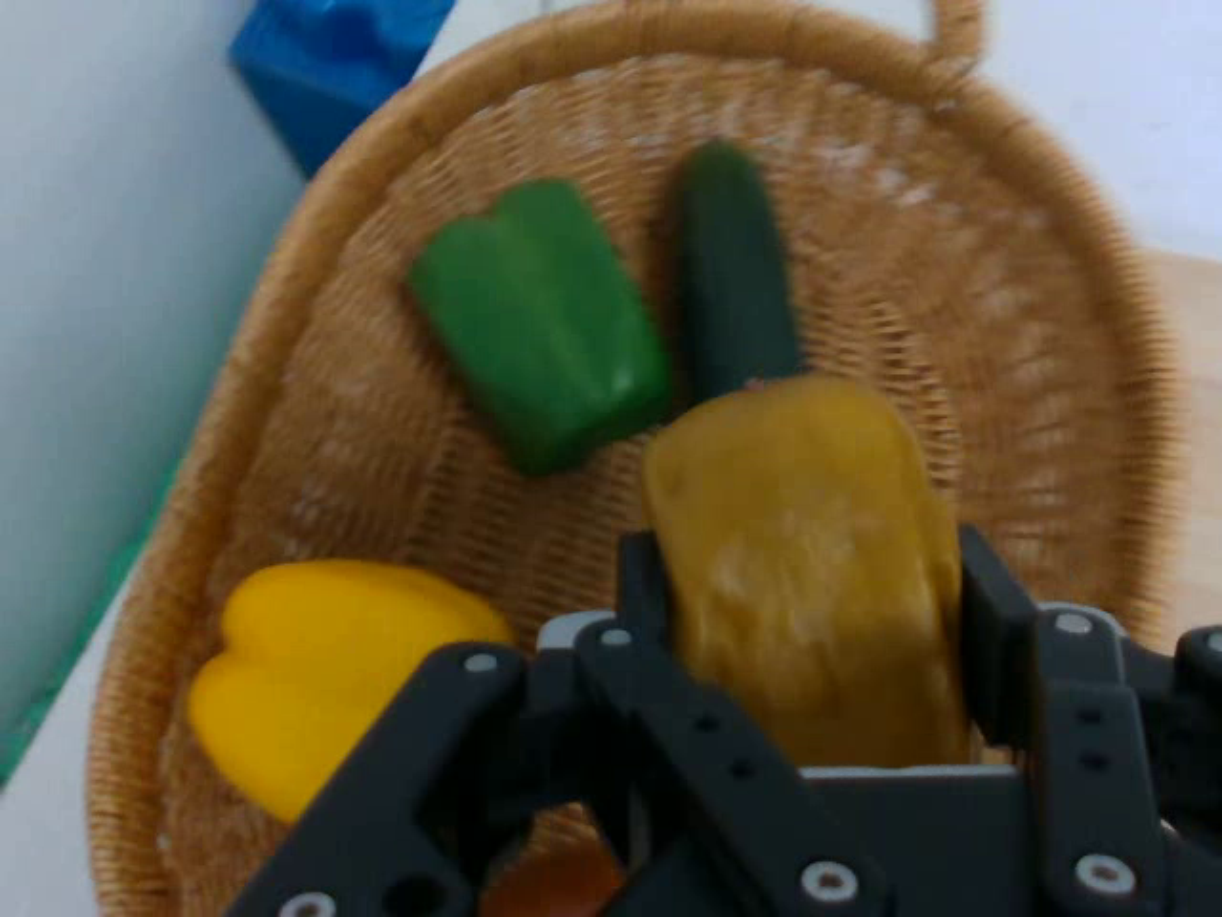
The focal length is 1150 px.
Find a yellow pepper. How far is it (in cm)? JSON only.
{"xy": [327, 661], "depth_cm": 30.0}
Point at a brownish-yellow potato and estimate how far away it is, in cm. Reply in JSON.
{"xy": [804, 562], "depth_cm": 16.7}
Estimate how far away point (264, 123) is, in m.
0.623
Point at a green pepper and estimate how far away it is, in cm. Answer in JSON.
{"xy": [539, 321], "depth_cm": 34.6}
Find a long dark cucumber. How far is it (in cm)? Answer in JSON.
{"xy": [736, 276], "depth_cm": 36.1}
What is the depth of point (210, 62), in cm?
57.6
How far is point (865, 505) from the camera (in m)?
0.171
